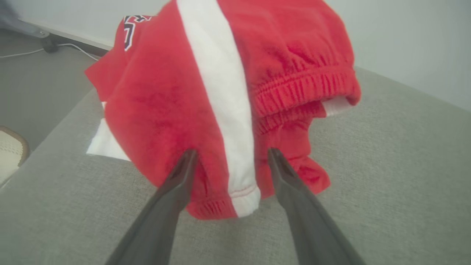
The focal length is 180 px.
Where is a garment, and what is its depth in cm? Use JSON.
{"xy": [158, 110], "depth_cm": 8.6}
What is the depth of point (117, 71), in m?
0.163
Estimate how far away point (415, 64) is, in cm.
43.7
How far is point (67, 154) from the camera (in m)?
0.159
